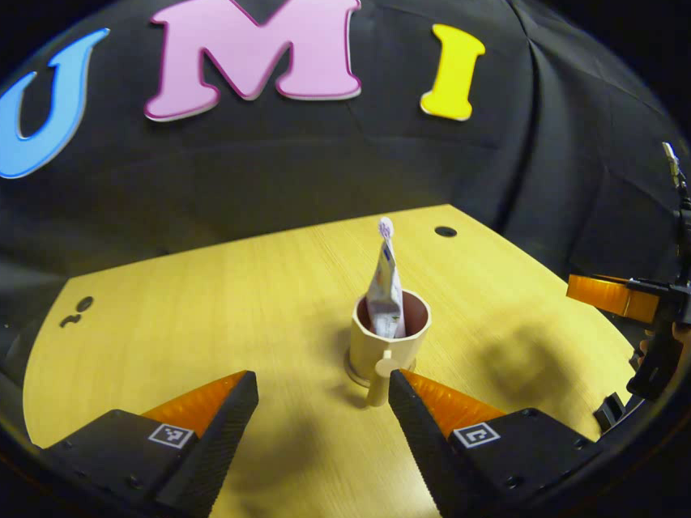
The cup at (x=388, y=346) appears at a camera distance of 7 inches.
The photo places the wooden desk at (x=171, y=321) at a depth of 12 inches.
For the surface at (x=279, y=313) versus the surface at (x=522, y=237), the deeper object is the surface at (x=522, y=237).
